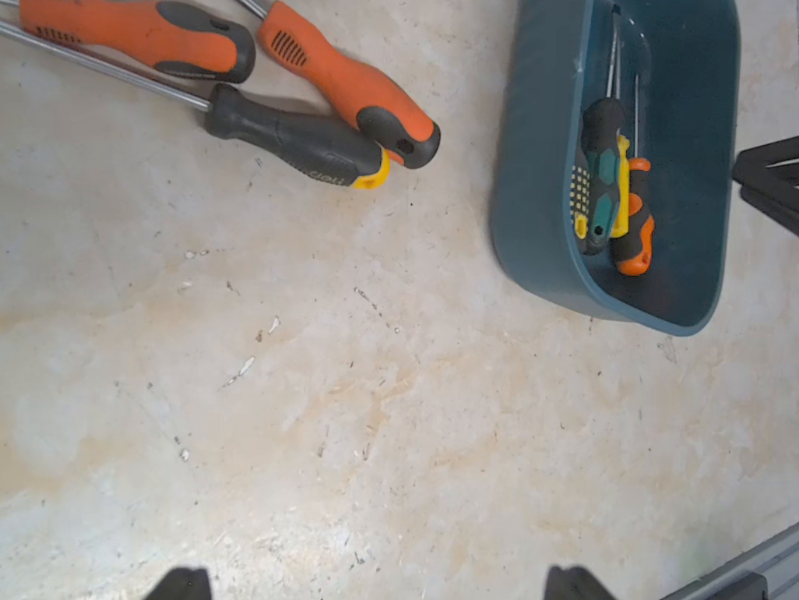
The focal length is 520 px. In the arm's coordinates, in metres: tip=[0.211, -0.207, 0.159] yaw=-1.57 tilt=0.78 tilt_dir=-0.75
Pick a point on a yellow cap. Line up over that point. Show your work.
Yellow cap: pixel (372, 171)
Where the gripper would land: (163, 434)
Error right in the image ≈ 0.087 m
Error up in the image ≈ 0.109 m
Image right, in the arm's axes = (cos(yaw), sin(yaw)) = (cos(-1.57), sin(-1.57)) = (0.001, -1.000)
Image up, in the arm's axes = (-sin(yaw), cos(yaw)) = (1.000, 0.001)
Move = error right · image right + error up · image up = 0.087 · (0.001, -1.000) + 0.109 · (1.000, 0.001) = (0.109, -0.087) m
New position = tip + move = (0.211, -0.207) + (0.109, -0.087) = (0.320, -0.294) m
Distance to move = √(0.109² + (-0.087)²) = 0.139 m
Already lined up (within 0.02 m)? 0.139 ≥ 0.02, so no
